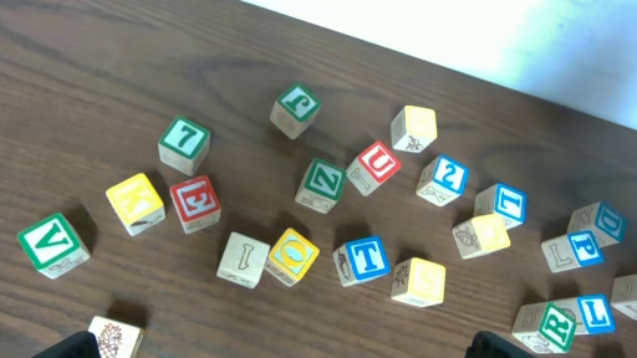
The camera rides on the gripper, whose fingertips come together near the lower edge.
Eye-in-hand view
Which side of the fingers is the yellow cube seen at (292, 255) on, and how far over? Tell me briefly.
About 0.9 centimetres to the right, I think.

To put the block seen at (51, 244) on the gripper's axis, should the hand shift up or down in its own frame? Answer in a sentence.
Move down.

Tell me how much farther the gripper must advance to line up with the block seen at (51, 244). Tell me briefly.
Still 15.7 centimetres.

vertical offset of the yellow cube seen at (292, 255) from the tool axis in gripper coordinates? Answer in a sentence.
Move 8.6 centimetres down.

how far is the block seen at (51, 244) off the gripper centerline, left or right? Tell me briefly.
Looks like 15.0 centimetres to the left.

